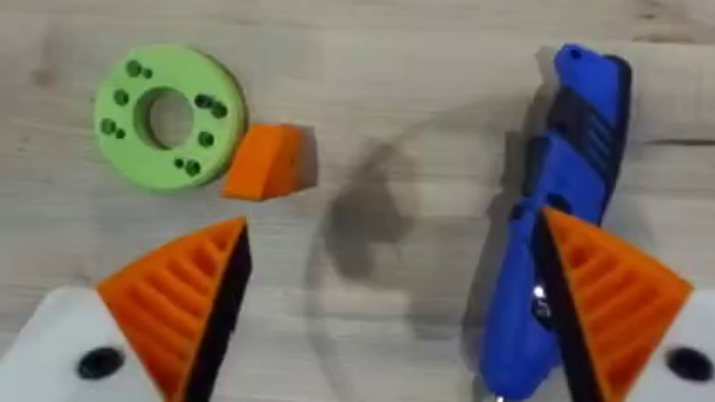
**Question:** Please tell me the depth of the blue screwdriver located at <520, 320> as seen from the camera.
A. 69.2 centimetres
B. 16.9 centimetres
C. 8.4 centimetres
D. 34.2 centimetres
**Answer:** D

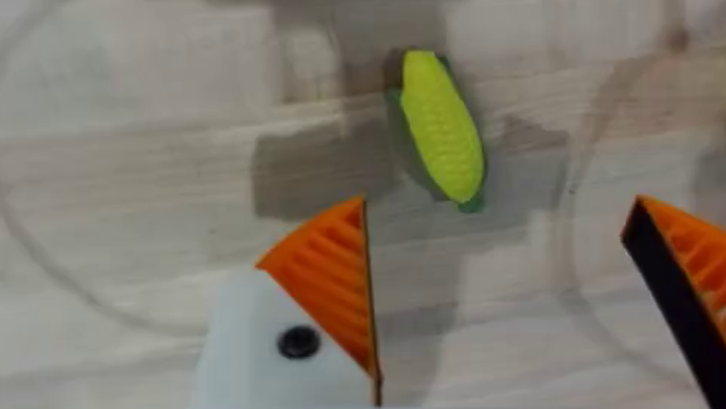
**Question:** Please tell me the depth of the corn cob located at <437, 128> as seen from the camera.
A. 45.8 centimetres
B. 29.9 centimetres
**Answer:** B

